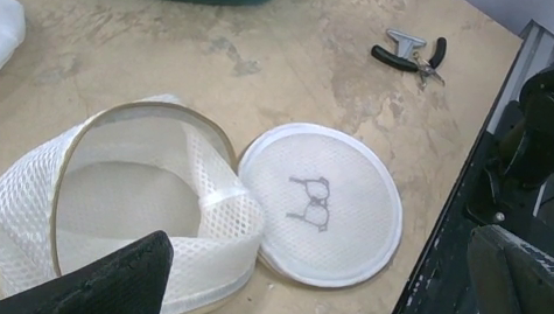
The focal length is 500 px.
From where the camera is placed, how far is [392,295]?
0.42m

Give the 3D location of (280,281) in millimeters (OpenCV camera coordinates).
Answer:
(4, 100, 408)

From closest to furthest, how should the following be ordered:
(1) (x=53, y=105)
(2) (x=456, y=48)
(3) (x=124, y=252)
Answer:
(3) (x=124, y=252) → (1) (x=53, y=105) → (2) (x=456, y=48)

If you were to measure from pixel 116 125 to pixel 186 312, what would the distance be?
0.436 ft

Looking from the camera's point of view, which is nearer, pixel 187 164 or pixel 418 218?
pixel 187 164

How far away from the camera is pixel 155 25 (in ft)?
1.72

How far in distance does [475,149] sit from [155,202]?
13.46 inches

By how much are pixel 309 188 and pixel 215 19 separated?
220mm

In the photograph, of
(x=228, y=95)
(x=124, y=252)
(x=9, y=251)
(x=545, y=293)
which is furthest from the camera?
(x=228, y=95)

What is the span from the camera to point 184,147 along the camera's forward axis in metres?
0.39

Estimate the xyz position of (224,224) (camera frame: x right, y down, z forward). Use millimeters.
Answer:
(-35, 47, 359)

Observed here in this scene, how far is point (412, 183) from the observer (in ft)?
1.62

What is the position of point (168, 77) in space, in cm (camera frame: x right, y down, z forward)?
(-10.0, -7.5, 49.3)

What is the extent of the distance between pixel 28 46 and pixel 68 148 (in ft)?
0.79

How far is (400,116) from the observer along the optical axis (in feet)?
1.77

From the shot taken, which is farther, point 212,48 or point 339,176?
point 212,48

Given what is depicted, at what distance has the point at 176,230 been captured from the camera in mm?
410

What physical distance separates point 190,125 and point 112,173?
0.09 m

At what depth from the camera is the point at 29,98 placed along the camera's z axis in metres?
0.45

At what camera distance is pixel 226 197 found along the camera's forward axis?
36.7 centimetres

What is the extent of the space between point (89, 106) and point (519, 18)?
613 mm

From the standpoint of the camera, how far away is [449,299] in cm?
42.9
